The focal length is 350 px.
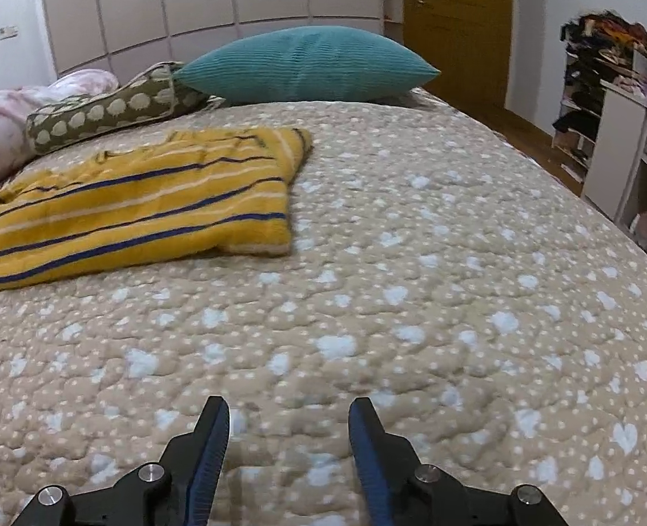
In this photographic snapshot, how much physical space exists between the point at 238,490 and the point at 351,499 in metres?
0.045

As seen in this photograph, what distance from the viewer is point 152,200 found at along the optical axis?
0.847 feet

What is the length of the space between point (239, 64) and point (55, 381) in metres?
0.563

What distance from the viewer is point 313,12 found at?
71.72 inches

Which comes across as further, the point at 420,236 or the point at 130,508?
the point at 420,236

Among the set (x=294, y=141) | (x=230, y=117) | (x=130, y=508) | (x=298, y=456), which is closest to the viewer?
(x=130, y=508)

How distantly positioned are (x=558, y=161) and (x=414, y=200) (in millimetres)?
2468

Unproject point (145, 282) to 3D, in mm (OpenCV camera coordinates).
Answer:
(-118, 10, 212)

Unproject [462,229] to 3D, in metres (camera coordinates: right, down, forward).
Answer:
(0.106, -0.028, 0.253)

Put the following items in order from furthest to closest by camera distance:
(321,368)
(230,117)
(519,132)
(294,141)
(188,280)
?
(519,132) → (230,117) → (294,141) → (188,280) → (321,368)

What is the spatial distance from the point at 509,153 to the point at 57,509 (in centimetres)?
51.9

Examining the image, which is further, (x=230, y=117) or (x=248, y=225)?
(x=230, y=117)

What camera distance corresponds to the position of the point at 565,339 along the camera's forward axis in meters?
0.169

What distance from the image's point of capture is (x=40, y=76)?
155.9 cm

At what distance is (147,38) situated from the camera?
1.721 metres

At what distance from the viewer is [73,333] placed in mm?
175

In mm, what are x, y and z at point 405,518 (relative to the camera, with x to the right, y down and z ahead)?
(20, 56, 62)

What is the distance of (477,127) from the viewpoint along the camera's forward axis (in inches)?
19.32

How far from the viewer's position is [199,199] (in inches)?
10.10

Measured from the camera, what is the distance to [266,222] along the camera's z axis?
222 mm

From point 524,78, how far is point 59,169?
333.3 cm

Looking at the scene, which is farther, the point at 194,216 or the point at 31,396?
the point at 194,216

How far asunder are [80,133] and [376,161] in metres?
0.643
